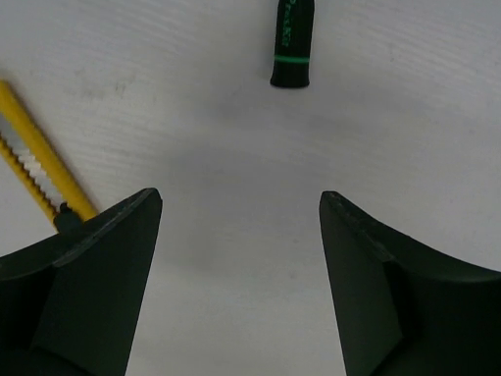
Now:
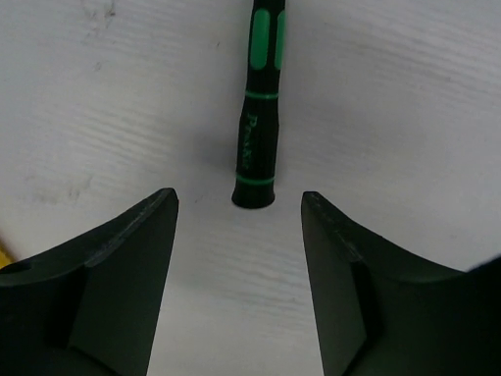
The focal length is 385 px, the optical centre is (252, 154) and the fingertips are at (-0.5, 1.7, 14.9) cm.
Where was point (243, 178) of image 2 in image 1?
[282, 57]
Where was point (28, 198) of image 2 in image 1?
[78, 93]
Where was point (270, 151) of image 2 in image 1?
[307, 31]
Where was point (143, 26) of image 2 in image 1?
out of view
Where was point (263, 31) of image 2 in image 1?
out of view
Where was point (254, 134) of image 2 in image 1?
[293, 11]
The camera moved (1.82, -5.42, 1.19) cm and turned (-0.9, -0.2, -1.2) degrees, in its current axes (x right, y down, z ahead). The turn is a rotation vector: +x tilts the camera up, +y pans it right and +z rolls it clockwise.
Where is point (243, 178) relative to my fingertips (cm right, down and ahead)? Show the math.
Match in image 1: (282, 57)
Lens distortion: small
With the camera's turn undone = (282, 57) rotated by (0.9, 0.2, 1.2) degrees = (286, 51)
Parallax in y = 51 - 178 = -127 px
Pixels from centre = 51 - 154 = -103 px
Depth = (focal length * move down - pixels from centre * move ahead) / parallax = (385 * (-5.42) - (-103) * 1.19) / (-127) = (-2086.7 - (-122.57)) / (-127) = -1964.13 / (-127) = 15.5 cm
Right of the camera = (x - centre x) * depth / focal length = (243 - 252) * 15.5 / 385 = -0.4 cm
Down from the camera = (y - centre y) * depth / focal length = (178 - 154) * 15.5 / 385 = 1.0 cm
Offset = (right, down, depth) - fingertips = (-0.4, 1.0, 15.5) - (-0.5, 1.7, 14.9) = (0.1, -0.7, 0.6) cm
Would closing now pinch that exact spot? maybe
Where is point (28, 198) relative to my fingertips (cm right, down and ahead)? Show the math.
Match in image 1: (78, 93)
Lens distortion: small
With the camera's turn undone = (78, 93) rotated by (0.9, 0.2, 1.2) degrees = (81, 83)
Parallax in y = 83 - 198 = -115 px
Pixels from centre = 83 - 154 = -71 px
Depth = (focal length * move down - pixels from centre * move ahead) / parallax = (385 * (-5.42) - (-71) * 1.19) / (-115) = (-2086.7 - (-84.49)) / (-115) = -2002.21 / (-115) = 17.4 cm
Right of the camera = (x - centre x) * depth / focal length = (28 - 252) * 17.4 / 385 = -10.1 cm
Down from the camera = (y - centre y) * depth / focal length = (198 - 154) * 17.4 / 385 = 2.0 cm
Offset = (right, down, depth) - fingertips = (-10.1, 2.0, 17.4) - (-0.5, 1.7, 14.9) = (-9.6, 0.3, 2.5) cm
Would closing now pinch that exact spot? no
